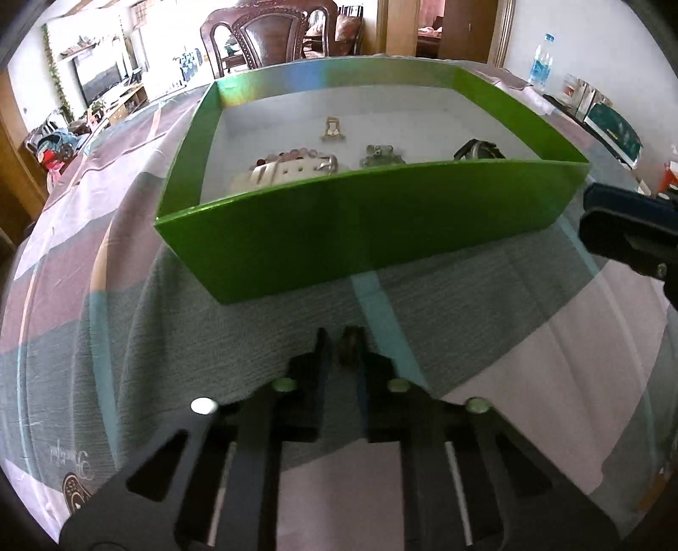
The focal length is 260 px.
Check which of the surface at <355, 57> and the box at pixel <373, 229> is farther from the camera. the surface at <355, 57>
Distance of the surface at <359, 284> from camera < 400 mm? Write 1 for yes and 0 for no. 1
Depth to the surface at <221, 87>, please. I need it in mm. about 190 mm
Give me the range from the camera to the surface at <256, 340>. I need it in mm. about 128 mm
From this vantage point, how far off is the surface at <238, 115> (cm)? about 22.0 cm
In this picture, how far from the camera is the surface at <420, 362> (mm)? about 122 mm
